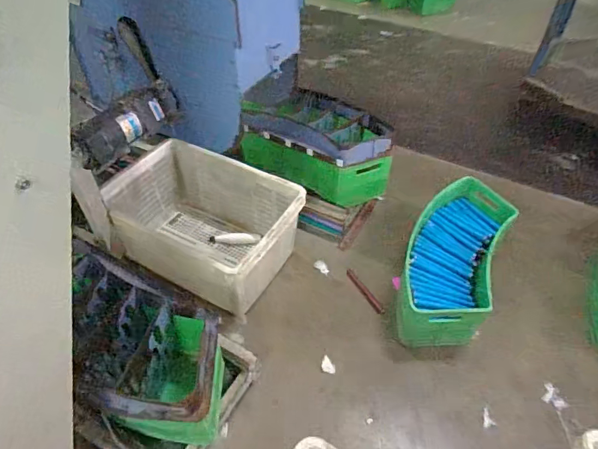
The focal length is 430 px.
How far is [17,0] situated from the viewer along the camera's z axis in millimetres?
448

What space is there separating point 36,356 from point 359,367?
34.46 inches

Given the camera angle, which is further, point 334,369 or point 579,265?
point 579,265

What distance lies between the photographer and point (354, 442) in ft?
3.83

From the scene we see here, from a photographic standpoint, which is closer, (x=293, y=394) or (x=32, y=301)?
(x=32, y=301)

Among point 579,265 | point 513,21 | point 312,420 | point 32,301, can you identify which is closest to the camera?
point 32,301

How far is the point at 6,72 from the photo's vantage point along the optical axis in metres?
0.47

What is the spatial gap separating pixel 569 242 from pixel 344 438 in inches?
41.85

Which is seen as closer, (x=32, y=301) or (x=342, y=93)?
(x=32, y=301)

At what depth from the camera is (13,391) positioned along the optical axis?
0.64 meters

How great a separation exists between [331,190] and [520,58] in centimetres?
103.8

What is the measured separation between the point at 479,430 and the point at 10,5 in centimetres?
130.0

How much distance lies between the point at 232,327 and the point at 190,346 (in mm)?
318

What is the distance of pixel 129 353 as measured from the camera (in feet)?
3.36

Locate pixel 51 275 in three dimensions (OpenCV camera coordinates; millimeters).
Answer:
(-356, 72, 618)

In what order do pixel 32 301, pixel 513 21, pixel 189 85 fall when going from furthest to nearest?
pixel 513 21 → pixel 189 85 → pixel 32 301

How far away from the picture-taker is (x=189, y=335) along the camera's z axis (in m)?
1.06

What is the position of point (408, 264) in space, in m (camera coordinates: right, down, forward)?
(0.344, 0.125, 1.347)

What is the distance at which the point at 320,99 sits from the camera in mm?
1527

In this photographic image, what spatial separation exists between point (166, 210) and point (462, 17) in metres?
1.73

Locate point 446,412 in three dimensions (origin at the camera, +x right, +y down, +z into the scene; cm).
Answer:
(40.0, 51.0, 117.2)

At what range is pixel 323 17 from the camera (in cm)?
256.8

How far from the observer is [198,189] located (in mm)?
1591
